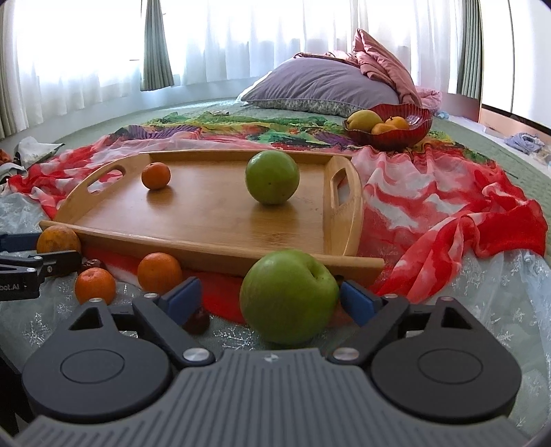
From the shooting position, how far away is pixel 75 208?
0.857 feet

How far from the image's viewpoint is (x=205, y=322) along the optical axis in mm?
150

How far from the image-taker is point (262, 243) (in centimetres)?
22.0

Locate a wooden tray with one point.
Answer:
[214,237]

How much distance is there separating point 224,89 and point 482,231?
1787 mm

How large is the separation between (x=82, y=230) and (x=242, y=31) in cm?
171.1

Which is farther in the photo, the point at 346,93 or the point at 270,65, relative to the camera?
the point at 270,65

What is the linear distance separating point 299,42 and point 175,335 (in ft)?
5.749

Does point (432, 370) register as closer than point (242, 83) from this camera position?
Yes

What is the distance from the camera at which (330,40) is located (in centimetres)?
130.1

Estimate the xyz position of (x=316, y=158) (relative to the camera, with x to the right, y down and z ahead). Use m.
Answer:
(0.066, -0.090, 0.375)

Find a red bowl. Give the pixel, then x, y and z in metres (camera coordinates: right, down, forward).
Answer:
[413, 132], at (0.283, -0.172, 0.439)

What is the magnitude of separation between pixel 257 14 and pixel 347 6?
1.921 ft

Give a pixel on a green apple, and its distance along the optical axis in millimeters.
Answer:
(272,177), 247 millimeters

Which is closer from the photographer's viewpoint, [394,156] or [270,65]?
[394,156]

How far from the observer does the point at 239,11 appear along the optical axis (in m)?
1.282

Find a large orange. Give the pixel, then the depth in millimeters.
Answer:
(59, 240), 175 millimeters

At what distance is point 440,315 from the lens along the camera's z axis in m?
0.067

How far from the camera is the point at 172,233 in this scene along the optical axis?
0.234 meters

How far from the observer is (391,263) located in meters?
0.193

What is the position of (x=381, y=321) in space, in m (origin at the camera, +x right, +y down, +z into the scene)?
(0.034, 0.032, 0.070)
